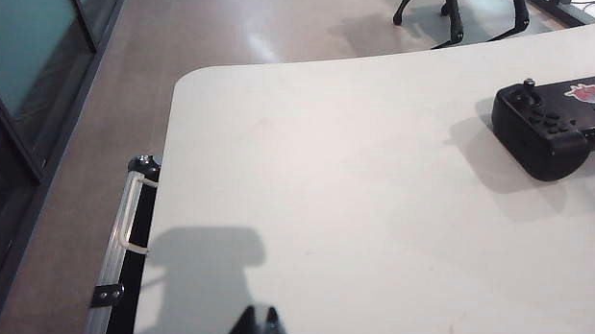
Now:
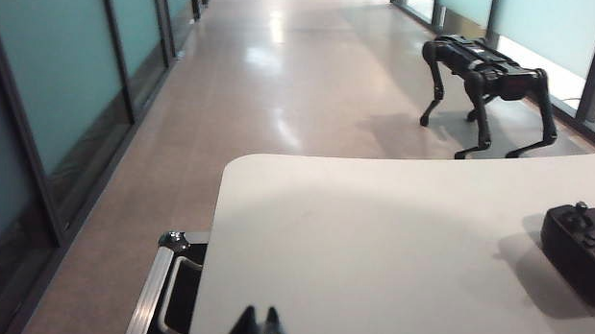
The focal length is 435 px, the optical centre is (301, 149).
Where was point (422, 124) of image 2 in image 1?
[395, 23]
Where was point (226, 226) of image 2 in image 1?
[179, 142]
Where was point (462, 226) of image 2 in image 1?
[416, 118]
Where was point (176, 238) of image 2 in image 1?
[145, 162]
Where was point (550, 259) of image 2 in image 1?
[499, 139]
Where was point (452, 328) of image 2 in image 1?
[401, 213]
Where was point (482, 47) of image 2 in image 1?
out of view
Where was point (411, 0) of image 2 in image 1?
out of view
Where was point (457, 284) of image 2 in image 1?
[408, 172]
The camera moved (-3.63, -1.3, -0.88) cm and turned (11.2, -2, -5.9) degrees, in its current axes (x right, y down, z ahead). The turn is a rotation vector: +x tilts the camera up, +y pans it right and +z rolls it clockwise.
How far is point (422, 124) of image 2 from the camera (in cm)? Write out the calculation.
In image 1: (395, 23)
Lens distortion: small
Corrected for the turn = (395, 23) rotated by (-11.2, 2, 5.9) degrees = (415, 121)
Shift in x = 415 - 422 = -7 px, too small to triangulate
Depth by eye ≈ 230.0 cm
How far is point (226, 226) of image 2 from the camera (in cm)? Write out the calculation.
In image 1: (179, 142)
Lens distortion: small
Corrected for the turn = (179, 142) rotated by (-11.2, 2, 5.9) degrees = (191, 215)
Shift in x = 191 - 226 = -35 px
Pixels from centre = 191 - 301 = -110 px
Depth = (focal length · move right - pixels from centre · move ahead) / shift = (435 · (-3.63) - (-110) · (-0.88)) / (-35) = (-1579.05 - 96.8) / (-35) = -1675.85 / (-35) = 47.9 cm
